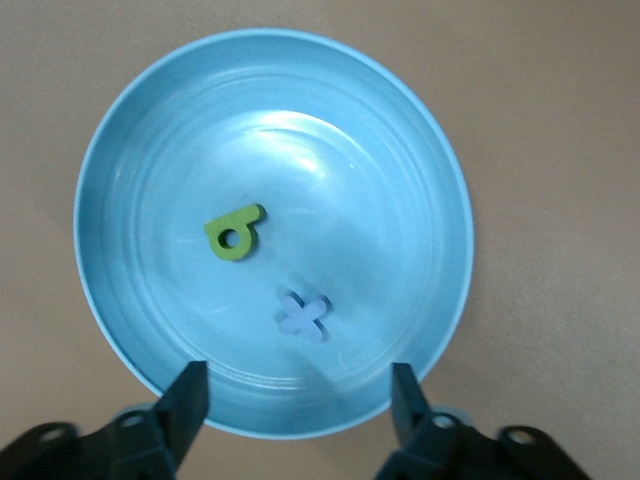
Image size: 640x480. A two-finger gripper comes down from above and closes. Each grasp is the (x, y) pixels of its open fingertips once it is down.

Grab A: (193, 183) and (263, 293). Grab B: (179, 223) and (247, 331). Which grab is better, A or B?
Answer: A

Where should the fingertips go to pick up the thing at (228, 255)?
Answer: [[223, 192], [256, 274]]

